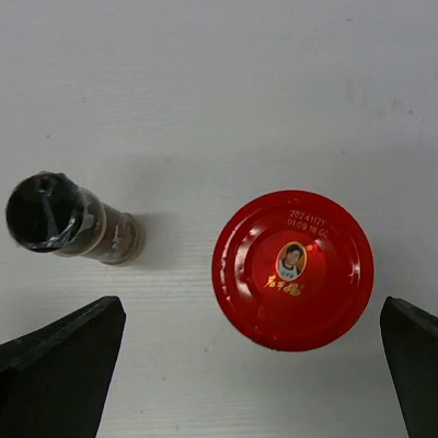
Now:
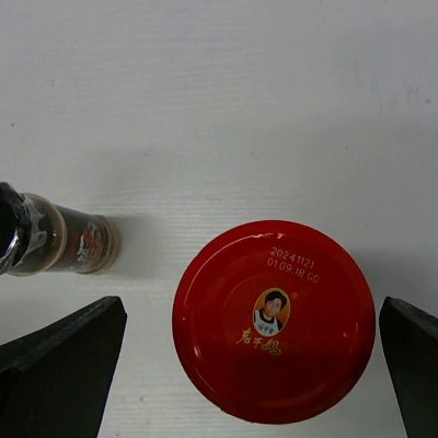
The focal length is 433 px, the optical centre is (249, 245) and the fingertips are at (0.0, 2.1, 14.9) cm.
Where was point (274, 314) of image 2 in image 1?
[293, 263]
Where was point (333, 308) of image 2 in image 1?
[340, 257]
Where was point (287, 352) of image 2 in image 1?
[305, 292]
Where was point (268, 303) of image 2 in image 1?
[288, 254]
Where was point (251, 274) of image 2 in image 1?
[274, 231]
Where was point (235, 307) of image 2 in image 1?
[262, 258]
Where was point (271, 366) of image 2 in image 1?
[292, 304]
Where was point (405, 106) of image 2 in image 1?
[391, 117]
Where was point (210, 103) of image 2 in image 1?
[224, 116]
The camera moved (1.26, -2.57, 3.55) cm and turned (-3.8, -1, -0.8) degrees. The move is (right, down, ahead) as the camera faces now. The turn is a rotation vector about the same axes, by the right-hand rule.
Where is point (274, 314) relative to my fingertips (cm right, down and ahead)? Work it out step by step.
Same point in image 1: (293, 263)
Lens distortion: small
Corrected for the turn = (293, 263) rotated by (3.8, 1, 0.8) degrees = (301, 235)
Shift in y = 235 - 314 = -79 px
Pixels from centre = 235 - 245 = -10 px
Depth = (focal length × move down - pixels from centre × move ahead) / shift = (433 × (-2.57) - (-10) × 3.55) / (-79) = (-1112.81 - (-35.5)) / (-79) = -1077.31 / (-79) = 13.6 cm
Right of the camera = (x - centre x) × depth / focal length = (274 - 249) × 13.6 / 433 = 0.8 cm
Down from the camera = (y - centre y) × depth / focal length = (314 - 245) × 13.6 / 433 = 2.2 cm
Offset = (right, down, depth) - fingertips = (0.8, 2.2, 13.6) - (0.0, 2.1, 14.9) = (0.8, 0.1, -1.3) cm
Between the fingers? yes
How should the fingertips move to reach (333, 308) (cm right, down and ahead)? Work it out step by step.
Same point in image 1: (340, 257)
Lens distortion: small
Corrected for the turn = (340, 257) rotated by (3.8, 1, 0.8) degrees = (348, 230)
Shift in y = 230 - 308 = -78 px
Pixels from centre = 230 - 245 = -15 px
Depth = (focal length × move down - pixels from centre × move ahead) / shift = (433 × (-2.57) - (-15) × 3.55) / (-78) = (-1112.81 - (-53.25)) / (-78) = -1059.56 / (-78) = 13.6 cm
Right of the camera = (x - centre x) × depth / focal length = (333 - 249) × 13.6 / 433 = 2.6 cm
Down from the camera = (y - centre y) × depth / focal length = (308 - 245) × 13.6 / 433 = 2.0 cm
Offset = (right, down, depth) - fingertips = (2.6, 2.0, 13.6) - (0.0, 2.1, 14.9) = (2.6, -0.1, -1.3) cm
Between the fingers? maybe
